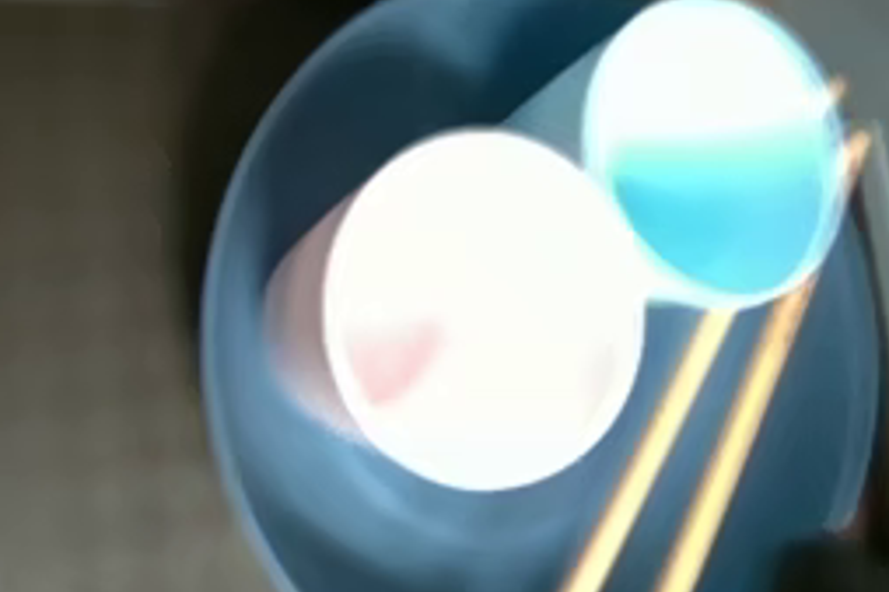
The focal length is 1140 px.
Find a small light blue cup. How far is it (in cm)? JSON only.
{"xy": [691, 113], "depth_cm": 31.7}
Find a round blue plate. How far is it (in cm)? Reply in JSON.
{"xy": [411, 562], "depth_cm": 31.8}
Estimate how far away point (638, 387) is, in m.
0.352
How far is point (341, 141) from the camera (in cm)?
31.8
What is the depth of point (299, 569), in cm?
27.8
